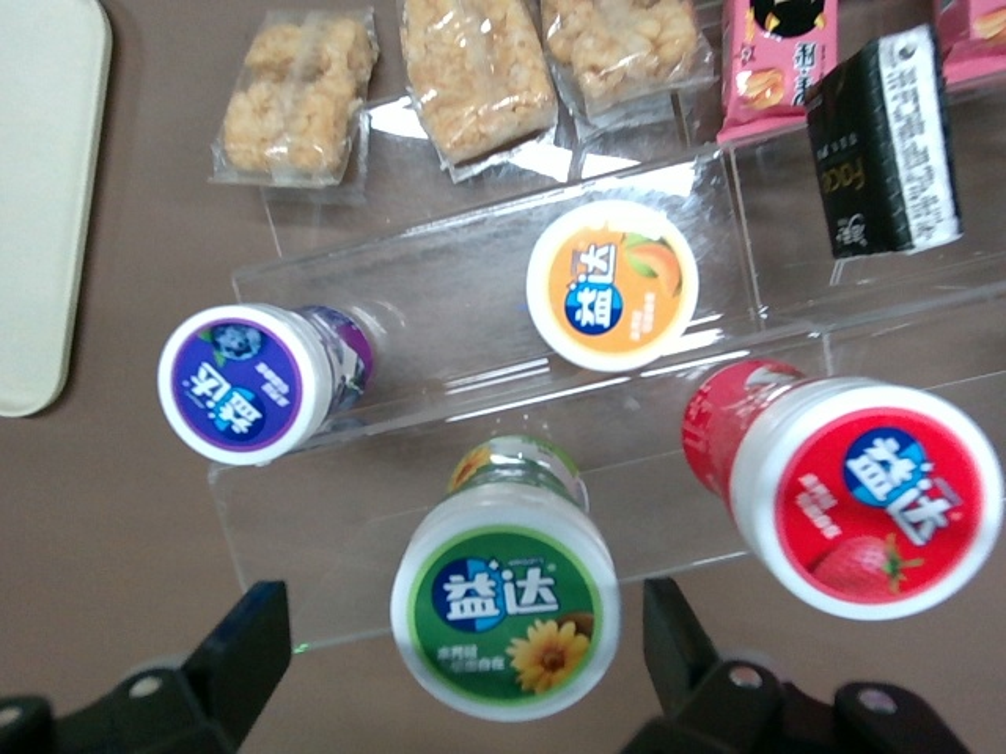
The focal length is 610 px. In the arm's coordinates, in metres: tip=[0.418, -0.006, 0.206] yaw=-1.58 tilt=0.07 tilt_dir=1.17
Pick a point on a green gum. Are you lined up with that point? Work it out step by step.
Green gum: pixel (505, 600)
Going straight down, the gripper lands at: (471, 585)
Offset right in the image: about 0.009 m
Offset up in the image: about 0.003 m
Image right, in the arm's axes = (cos(yaw), sin(yaw)) = (cos(-1.58), sin(-1.58)) = (-0.009, -1.000)
Image up, in the arm's axes = (-sin(yaw), cos(yaw)) = (1.000, -0.009)
Move = offset right * image right + offset up * image up = 0.009 * (-0.009, -1.000) + 0.003 * (1.000, -0.009) = (0.003, -0.009) m
Target = tip + move = (0.418, -0.006) + (0.003, -0.009) = (0.421, -0.015) m
Length of the move = sqrt(0.003^2 + (-0.009)^2) = 0.009 m
Lined up (within 0.02 m)? 0.009 < 0.02, so yes
